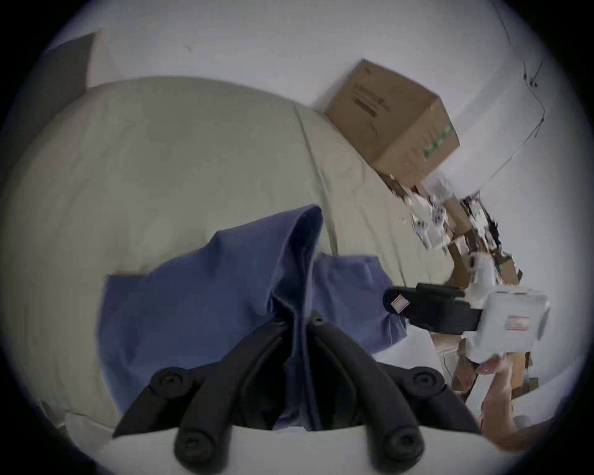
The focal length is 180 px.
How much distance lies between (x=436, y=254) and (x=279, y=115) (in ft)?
2.852

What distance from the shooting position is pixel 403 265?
40.8 centimetres

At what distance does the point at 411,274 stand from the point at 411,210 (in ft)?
1.457

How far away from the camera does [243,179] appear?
293 millimetres

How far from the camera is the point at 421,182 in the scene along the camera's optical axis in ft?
3.520

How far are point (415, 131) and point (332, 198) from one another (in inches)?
24.32

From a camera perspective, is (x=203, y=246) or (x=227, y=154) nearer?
(x=203, y=246)

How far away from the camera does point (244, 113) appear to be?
454 mm

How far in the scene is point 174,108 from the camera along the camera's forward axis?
318 mm

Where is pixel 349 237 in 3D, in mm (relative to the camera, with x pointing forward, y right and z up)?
(346, 105, 1)

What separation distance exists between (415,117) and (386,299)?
0.780m

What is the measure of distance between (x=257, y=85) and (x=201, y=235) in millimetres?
990

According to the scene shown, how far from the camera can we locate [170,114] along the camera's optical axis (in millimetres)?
297

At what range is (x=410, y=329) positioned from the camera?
0.297 m

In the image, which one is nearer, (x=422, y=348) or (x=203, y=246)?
(x=203, y=246)

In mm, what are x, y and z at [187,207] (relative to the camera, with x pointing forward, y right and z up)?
(213, -152, 43)

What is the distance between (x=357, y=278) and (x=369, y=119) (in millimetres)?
851

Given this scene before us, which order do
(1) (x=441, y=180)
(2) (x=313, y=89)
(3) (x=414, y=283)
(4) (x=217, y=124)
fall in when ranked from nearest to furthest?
(4) (x=217, y=124) → (3) (x=414, y=283) → (2) (x=313, y=89) → (1) (x=441, y=180)

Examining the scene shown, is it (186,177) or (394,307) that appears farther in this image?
(186,177)

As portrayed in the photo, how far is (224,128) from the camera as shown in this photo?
35.7cm

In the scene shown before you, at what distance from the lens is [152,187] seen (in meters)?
0.197

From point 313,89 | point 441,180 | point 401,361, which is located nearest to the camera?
point 401,361

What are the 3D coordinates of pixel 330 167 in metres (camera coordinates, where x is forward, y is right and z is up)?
(0.486, 0.098, 0.209)
